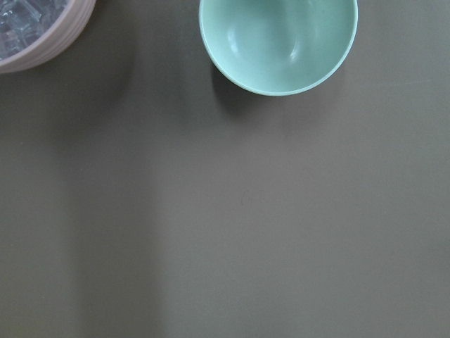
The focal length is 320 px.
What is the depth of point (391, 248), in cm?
35.2
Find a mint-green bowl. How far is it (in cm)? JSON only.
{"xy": [275, 47], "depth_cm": 33.0}
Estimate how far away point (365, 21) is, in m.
0.336
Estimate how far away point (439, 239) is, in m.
0.352
